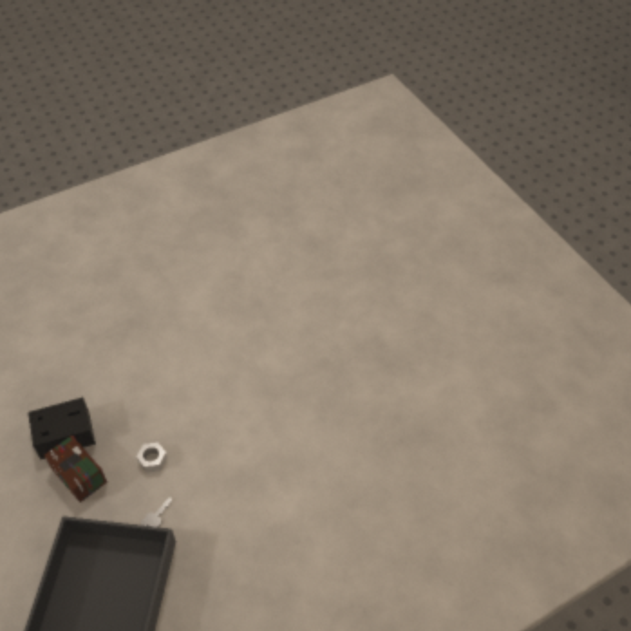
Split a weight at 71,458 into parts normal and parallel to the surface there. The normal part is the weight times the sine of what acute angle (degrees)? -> 90
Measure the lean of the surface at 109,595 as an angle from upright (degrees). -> 90
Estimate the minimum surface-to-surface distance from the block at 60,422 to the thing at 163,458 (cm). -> 6.5
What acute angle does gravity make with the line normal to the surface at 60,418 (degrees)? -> 1
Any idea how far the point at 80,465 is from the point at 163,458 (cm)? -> 10.2
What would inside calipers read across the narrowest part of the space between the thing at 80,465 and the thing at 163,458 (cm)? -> 4.5
